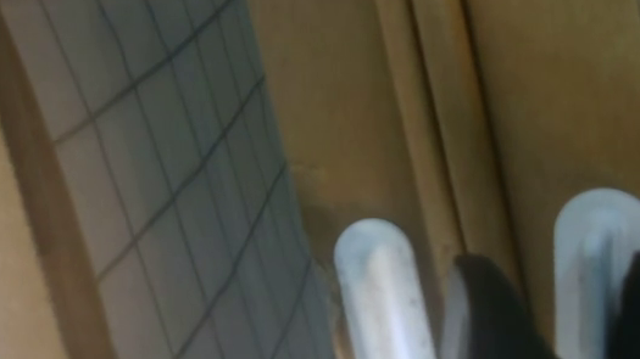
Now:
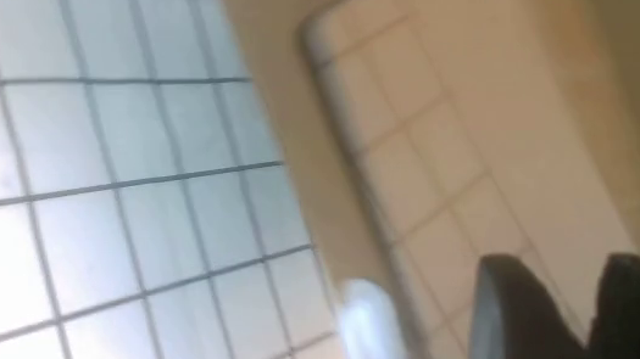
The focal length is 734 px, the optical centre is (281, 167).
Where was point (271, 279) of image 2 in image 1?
out of view
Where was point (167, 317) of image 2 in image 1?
out of view
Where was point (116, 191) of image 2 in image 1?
out of view
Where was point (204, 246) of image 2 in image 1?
out of view
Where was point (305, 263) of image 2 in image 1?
out of view
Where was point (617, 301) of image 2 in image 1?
on the gripper
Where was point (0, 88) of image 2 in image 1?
out of view
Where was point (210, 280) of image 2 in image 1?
out of view
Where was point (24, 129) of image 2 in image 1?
out of view
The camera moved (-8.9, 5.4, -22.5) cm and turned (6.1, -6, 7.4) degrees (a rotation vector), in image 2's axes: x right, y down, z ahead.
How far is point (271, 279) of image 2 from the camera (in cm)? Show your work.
In image 1: out of view, so can't triangulate
Estimated depth ≈ 38.2 cm
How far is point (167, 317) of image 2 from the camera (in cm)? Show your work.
In image 1: out of view, so can't triangulate
Estimated depth ≈ 32.7 cm
